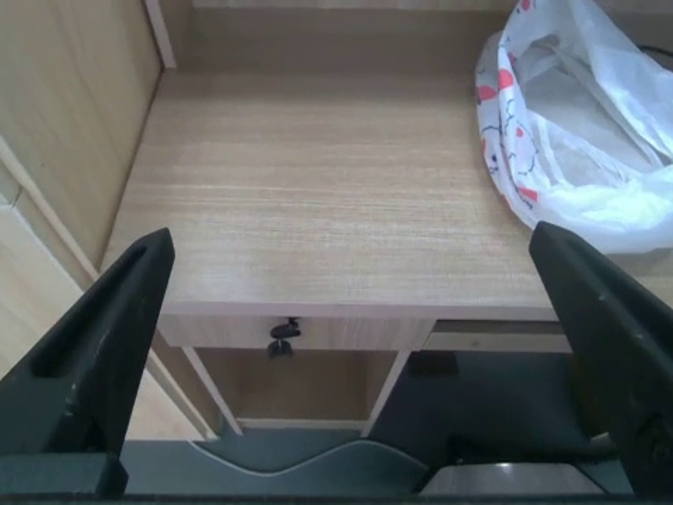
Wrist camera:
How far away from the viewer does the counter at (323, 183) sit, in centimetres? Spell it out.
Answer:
Forty-eight centimetres
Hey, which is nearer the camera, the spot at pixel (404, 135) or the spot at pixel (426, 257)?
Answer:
The spot at pixel (426, 257)
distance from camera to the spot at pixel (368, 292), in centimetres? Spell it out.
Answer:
Forty-one centimetres
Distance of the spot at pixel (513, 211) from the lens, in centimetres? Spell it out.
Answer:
Forty-five centimetres
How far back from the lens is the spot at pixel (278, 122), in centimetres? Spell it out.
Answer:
Fifty-two centimetres
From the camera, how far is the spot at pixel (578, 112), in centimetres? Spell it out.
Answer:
Fifty-six centimetres
